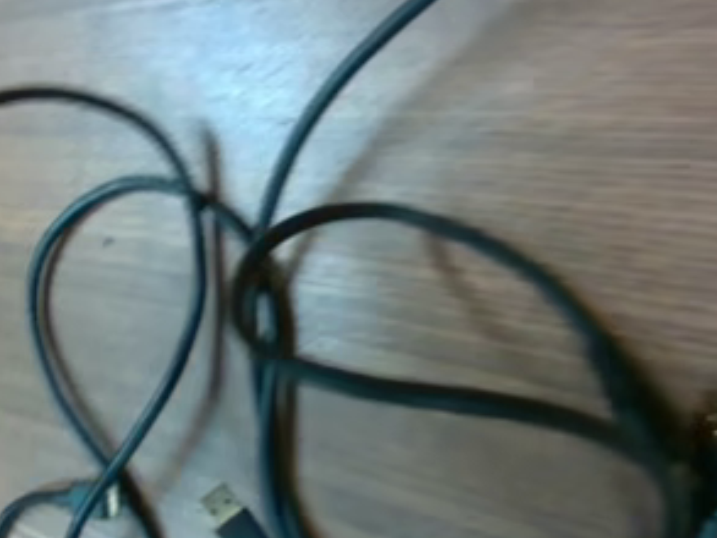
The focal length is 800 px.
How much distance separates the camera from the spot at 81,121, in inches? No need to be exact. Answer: 13
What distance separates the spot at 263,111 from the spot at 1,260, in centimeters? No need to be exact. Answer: 16
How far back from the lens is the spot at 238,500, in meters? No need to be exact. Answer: 0.30
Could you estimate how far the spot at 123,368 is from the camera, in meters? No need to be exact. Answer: 0.32
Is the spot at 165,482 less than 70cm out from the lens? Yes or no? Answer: yes
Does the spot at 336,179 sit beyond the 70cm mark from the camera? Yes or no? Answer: no
